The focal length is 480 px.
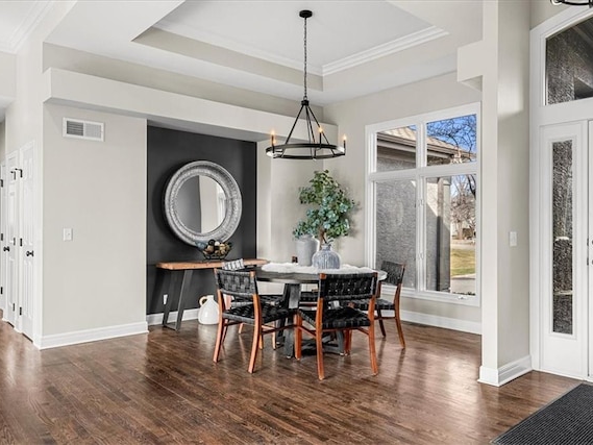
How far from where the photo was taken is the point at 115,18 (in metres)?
4.25

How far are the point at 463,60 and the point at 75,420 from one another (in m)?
3.87

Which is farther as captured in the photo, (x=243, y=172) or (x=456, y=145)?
(x=243, y=172)

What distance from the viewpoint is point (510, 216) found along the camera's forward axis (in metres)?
3.81

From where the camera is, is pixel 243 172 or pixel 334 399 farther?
pixel 243 172

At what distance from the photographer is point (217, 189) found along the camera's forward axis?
6.47 meters

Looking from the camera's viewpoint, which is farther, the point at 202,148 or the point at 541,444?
the point at 202,148

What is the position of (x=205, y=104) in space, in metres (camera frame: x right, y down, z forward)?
(-1.07, -1.39, 5.65)

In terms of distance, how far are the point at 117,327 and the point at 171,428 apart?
269 centimetres

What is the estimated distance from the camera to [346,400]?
3.30 metres

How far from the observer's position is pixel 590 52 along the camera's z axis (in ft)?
12.6

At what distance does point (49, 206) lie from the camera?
4.80 meters

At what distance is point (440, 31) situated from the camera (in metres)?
5.05

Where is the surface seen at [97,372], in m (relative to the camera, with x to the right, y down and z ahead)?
(-1.65, 1.24, 3.95)

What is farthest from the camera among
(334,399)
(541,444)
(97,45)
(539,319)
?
(97,45)

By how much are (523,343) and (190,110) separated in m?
4.16

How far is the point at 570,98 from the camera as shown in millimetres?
3884

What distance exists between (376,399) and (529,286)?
174cm

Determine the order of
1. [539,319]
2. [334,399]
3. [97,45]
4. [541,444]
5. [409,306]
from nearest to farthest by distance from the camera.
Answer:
1. [541,444]
2. [334,399]
3. [539,319]
4. [97,45]
5. [409,306]

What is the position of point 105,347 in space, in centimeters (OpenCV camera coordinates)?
(-190, 125, 476)

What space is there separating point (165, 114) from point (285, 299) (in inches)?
97.0

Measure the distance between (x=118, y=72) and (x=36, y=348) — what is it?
3.02m

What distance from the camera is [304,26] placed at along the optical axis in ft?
16.5
